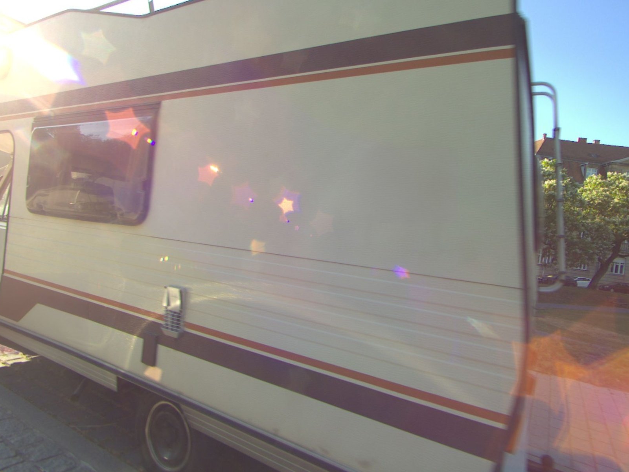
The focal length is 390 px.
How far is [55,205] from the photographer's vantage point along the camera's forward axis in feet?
9.24

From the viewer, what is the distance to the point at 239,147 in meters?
1.83

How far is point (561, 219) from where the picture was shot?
107 inches

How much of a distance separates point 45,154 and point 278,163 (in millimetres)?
2310

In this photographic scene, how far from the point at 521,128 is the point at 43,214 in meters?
2.93

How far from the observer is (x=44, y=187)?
293 cm

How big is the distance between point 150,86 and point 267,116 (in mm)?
947

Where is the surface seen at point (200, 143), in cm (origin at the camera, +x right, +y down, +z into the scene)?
(-57, -44, 196)

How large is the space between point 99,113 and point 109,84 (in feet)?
0.58

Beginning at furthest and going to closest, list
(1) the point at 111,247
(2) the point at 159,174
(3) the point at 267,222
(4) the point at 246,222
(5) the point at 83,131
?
(5) the point at 83,131 → (1) the point at 111,247 → (2) the point at 159,174 → (4) the point at 246,222 → (3) the point at 267,222

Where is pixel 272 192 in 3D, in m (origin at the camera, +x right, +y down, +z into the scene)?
(-0.19, -0.19, 1.74)

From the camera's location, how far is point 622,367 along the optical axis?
17.8 feet

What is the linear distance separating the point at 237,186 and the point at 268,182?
0.30 m

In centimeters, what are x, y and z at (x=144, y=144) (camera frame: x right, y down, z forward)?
(-99, -51, 231)

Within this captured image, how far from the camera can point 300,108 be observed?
5.48 ft

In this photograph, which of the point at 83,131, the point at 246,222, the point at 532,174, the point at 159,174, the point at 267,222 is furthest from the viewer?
the point at 83,131

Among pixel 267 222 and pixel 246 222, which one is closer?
pixel 267 222

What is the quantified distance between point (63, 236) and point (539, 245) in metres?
2.68

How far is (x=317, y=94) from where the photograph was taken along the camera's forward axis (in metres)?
1.44

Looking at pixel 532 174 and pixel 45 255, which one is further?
pixel 45 255

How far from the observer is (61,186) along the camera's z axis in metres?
2.80

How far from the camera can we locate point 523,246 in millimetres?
1069

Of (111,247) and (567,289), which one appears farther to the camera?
(567,289)
